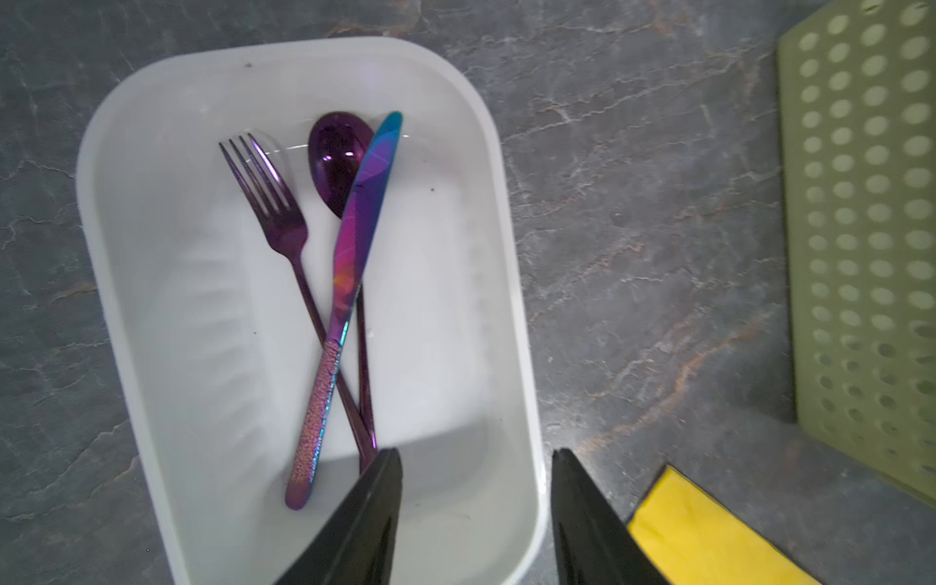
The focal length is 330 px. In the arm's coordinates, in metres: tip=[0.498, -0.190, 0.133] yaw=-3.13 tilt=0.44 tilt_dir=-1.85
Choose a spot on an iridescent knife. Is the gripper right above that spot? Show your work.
Iridescent knife: at (362, 212)
Going straight down, the gripper lands at: (445, 359)
Gap right in the picture ≈ -0.047 m
Gap up in the picture ≈ 0.084 m
Picture right, in the arm's axes = (cos(yaw), sin(yaw)) = (cos(-3.13), sin(-3.13)) = (-1.000, -0.012)
Picture up, in the arm's axes = (-sin(yaw), cos(yaw)) = (0.012, -1.000)
Move = gap right · picture right + gap up · picture up = -0.047 · (-1.000, -0.012) + 0.084 · (0.012, -1.000) = (0.048, -0.083) m
Goal = tip + move = (0.498, -0.190) + (0.048, -0.083) = (0.546, -0.273) m
Length of the move = √(0.048² + (-0.083)²) = 0.096 m
Lined up (within 0.02 m)? 0.096 ≥ 0.02, so no
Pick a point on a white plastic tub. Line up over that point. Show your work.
White plastic tub: at (216, 352)
Going straight down, the gripper lands at: (445, 359)
Gap right in the picture ≈ -0.131 m
Gap up in the picture ≈ 0.011 m
Picture right, in the arm's axes = (cos(yaw), sin(yaw)) = (cos(-3.13), sin(-3.13)) = (-1.000, -0.012)
Picture up, in the arm's axes = (-sin(yaw), cos(yaw)) = (0.012, -1.000)
Move = gap right · picture right + gap up · picture up = -0.131 · (-1.000, -0.012) + 0.011 · (0.012, -1.000) = (0.131, -0.009) m
Goal = tip + move = (0.498, -0.190) + (0.131, -0.009) = (0.629, -0.199) m
Length of the move = √(0.131² + (-0.009)²) = 0.131 m
Lined up before moving (within 0.02 m)? 0.131 ≥ 0.02, so no
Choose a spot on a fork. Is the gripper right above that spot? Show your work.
Fork: at (278, 212)
Going straight down, the gripper lands at: (445, 359)
Gap right in the picture ≈ -0.096 m
Gap up in the picture ≈ 0.085 m
Picture right, in the arm's axes = (cos(yaw), sin(yaw)) = (cos(-3.13), sin(-3.13)) = (-1.000, -0.012)
Picture up, in the arm's axes = (-sin(yaw), cos(yaw)) = (0.012, -1.000)
Move = gap right · picture right + gap up · picture up = -0.096 · (-1.000, -0.012) + 0.085 · (0.012, -1.000) = (0.097, -0.084) m
Goal = tip + move = (0.498, -0.190) + (0.097, -0.084) = (0.595, -0.274) m
Length of the move = √(0.097² + (-0.084)²) = 0.128 m
Lined up (within 0.02 m)? 0.128 ≥ 0.02, so no
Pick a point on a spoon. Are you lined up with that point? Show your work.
Spoon: at (342, 135)
Going straight down, the gripper lands at: (445, 359)
Gap right in the picture ≈ -0.056 m
Gap up in the picture ≈ 0.122 m
Picture right, in the arm's axes = (cos(yaw), sin(yaw)) = (cos(-3.13), sin(-3.13)) = (-1.000, -0.012)
Picture up, in the arm's axes = (-sin(yaw), cos(yaw)) = (0.012, -1.000)
Move = gap right · picture right + gap up · picture up = -0.056 · (-1.000, -0.012) + 0.122 · (0.012, -1.000) = (0.057, -0.121) m
Goal = tip + move = (0.498, -0.190) + (0.057, -0.121) = (0.555, -0.311) m
Length of the move = √(0.057² + (-0.121)²) = 0.134 m
Lined up (within 0.02 m)? 0.134 ≥ 0.02, so no
